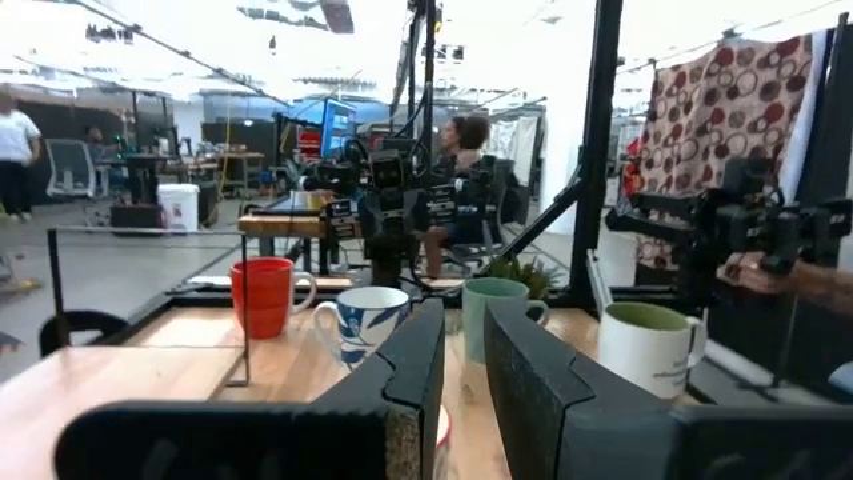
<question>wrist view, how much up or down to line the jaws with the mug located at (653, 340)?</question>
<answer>down: 20 centimetres</answer>
